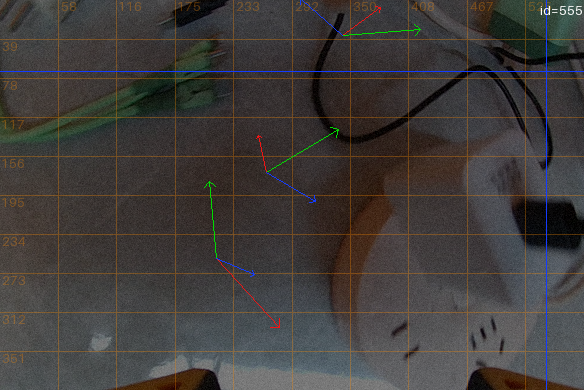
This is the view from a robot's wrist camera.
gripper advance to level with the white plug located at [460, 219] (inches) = 1
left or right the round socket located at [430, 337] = right
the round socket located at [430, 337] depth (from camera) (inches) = 6
